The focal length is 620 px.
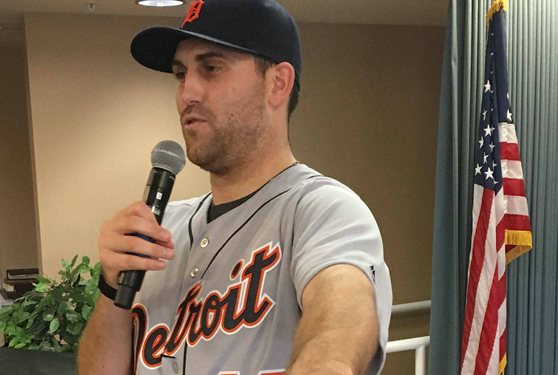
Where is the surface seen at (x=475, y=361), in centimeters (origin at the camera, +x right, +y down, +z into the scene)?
(83, 74, 264)

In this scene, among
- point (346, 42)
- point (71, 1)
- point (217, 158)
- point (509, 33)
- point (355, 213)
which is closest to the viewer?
point (355, 213)

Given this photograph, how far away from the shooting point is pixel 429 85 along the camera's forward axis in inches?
193

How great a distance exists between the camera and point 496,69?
259 centimetres

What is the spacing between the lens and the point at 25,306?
315 centimetres

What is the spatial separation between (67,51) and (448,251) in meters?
2.62

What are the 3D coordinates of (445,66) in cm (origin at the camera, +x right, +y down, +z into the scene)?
(73, -53, 271)

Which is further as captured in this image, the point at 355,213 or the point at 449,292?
the point at 449,292

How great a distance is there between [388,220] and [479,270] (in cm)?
225

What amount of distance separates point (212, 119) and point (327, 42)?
3742 millimetres

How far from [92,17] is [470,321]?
288 cm

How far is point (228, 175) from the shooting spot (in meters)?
1.09

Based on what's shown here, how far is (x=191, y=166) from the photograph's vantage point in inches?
166

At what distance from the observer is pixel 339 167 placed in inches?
186

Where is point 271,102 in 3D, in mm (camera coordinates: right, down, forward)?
(-14, -150, 1101)

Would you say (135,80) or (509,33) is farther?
(135,80)

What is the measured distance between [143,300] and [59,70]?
316cm

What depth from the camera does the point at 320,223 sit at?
88cm

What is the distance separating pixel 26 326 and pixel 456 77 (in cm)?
234

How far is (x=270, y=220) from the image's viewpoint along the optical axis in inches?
38.2

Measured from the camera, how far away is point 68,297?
10.2 ft

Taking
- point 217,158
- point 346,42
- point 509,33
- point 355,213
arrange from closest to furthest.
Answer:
point 355,213
point 217,158
point 509,33
point 346,42

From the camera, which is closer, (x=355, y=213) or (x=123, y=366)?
(x=355, y=213)
